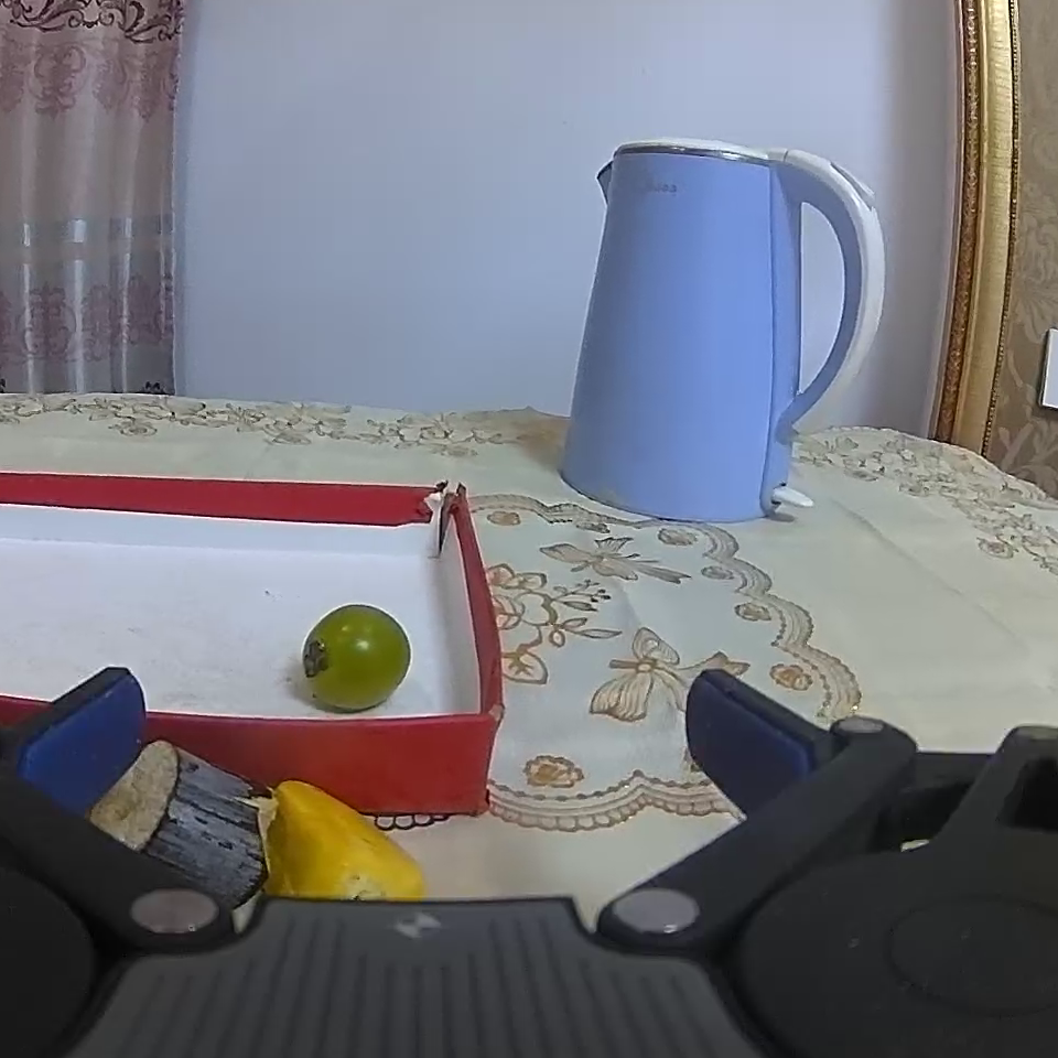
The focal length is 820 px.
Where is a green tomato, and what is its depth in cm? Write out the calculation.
Pixel: (357, 654)
Edges: (305, 674), (408, 640)
Apparent size = sqrt((408 - 305)^2 + (674 - 640)^2) = 108 px
Real size: about 3.5 cm
Distance from the camera = focal length * real size / apparent size = 820 * 3.5 / 108 = 26.6 cm
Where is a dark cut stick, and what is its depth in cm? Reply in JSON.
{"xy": [185, 813], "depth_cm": 16.6}
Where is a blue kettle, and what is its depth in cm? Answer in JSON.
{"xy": [688, 380], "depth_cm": 47.0}
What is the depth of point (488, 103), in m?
1.104
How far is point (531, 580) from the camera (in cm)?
38.3
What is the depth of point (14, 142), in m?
1.103
